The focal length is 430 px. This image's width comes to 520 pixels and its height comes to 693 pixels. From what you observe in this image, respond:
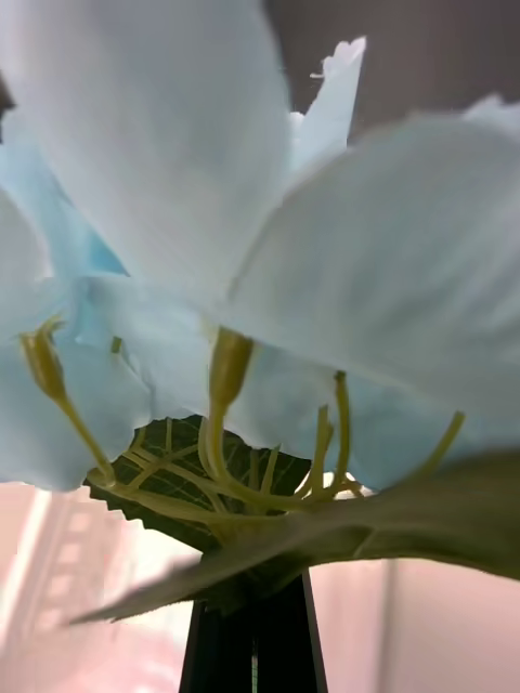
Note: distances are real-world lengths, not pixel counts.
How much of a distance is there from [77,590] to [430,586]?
1.082ft

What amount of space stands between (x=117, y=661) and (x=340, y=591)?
8.46 inches

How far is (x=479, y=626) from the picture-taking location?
333 millimetres

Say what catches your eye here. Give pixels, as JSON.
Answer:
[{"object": "blue flower", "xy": [163, 164]}]

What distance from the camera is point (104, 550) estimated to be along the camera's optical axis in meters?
0.425

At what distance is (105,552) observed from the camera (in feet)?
1.389

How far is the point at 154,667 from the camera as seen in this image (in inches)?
14.77

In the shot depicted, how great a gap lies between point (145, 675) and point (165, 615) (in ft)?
0.160

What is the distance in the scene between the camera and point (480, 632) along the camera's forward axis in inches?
13.04

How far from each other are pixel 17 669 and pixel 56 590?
68 mm

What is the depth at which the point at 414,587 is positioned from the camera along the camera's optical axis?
35.4 centimetres

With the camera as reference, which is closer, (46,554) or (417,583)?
(417,583)

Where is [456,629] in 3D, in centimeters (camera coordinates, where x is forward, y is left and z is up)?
(33.6, -15.9, -22.7)

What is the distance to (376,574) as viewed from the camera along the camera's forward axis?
1.184 ft

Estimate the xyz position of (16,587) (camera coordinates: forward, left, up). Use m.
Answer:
(0.427, 0.245, -0.246)

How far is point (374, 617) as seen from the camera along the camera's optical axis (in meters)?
0.352
